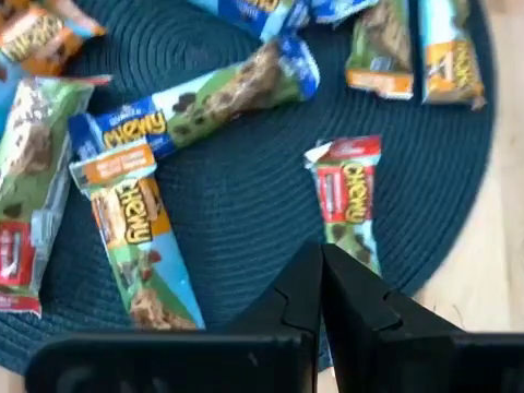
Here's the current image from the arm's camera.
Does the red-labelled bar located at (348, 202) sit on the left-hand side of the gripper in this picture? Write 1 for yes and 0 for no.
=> 0
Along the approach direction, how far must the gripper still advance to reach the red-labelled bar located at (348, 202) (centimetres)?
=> About 8.5 centimeters
